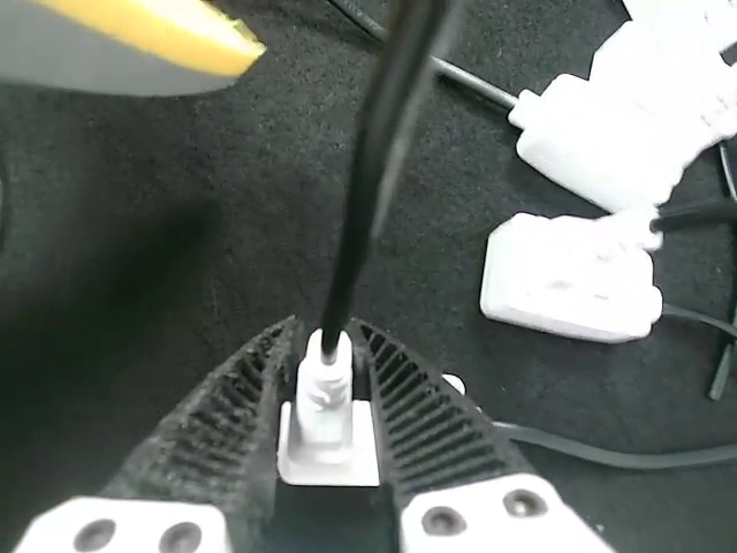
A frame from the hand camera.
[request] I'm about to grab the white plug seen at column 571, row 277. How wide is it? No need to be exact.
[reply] ~5 cm
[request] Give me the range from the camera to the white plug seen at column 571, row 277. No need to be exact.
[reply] ~14 cm
